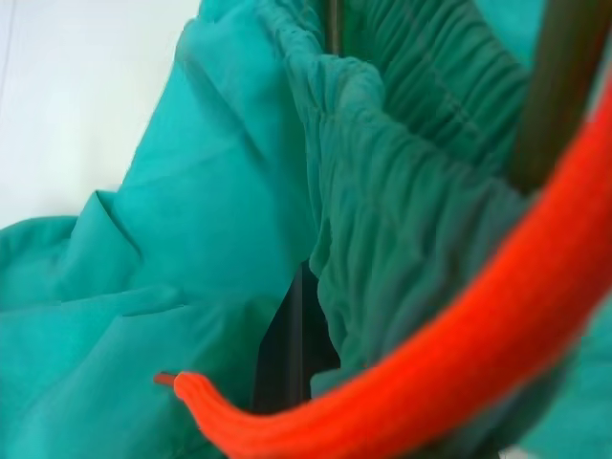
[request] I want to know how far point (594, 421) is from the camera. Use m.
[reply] Roughly 0.090 meters.
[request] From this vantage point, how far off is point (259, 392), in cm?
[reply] Approximately 6.9 centimeters.
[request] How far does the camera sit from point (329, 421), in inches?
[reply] Depth: 2.1 inches.
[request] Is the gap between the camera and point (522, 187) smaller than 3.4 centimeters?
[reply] no
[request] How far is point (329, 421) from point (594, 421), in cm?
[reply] The distance is about 7.8 centimeters.
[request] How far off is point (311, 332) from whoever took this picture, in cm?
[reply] I'd estimate 6.5 centimeters.
